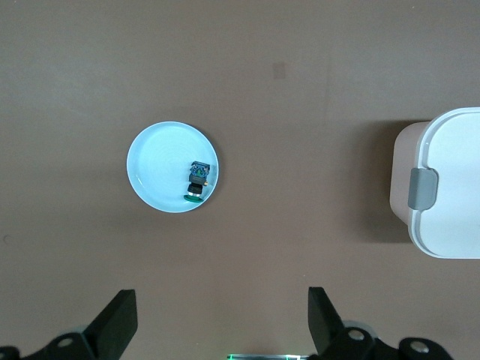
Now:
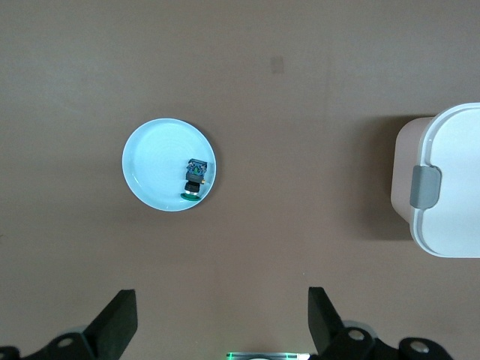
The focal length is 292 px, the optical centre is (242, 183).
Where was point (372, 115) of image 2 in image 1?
[371, 119]
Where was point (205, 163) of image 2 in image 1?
[208, 166]
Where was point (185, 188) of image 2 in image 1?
[188, 190]
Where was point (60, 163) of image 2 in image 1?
[66, 165]
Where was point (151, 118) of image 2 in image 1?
[155, 121]
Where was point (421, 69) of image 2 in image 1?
[418, 75]
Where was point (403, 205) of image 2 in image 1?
[401, 207]
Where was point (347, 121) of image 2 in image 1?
[347, 125]
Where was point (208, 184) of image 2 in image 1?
[211, 185]
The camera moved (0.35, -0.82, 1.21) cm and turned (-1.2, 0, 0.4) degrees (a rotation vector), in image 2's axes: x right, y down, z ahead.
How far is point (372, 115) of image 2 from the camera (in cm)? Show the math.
In image 1: (371, 119)
Lens distortion: small
Corrected for the turn = (371, 119) rotated by (1.2, 0, -0.4) degrees = (371, 112)
Parallax in y = 112 − 115 = -3 px, too small to triangulate
Estimated depth ≈ 54.9 cm
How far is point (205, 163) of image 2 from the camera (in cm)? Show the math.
In image 1: (208, 166)
Lens distortion: small
Corrected for the turn = (208, 166) rotated by (1.2, 0, -0.4) degrees = (208, 160)
Parallax in x = 208 − 205 = 3 px, too small to triangulate
Estimated depth ≈ 56.6 cm
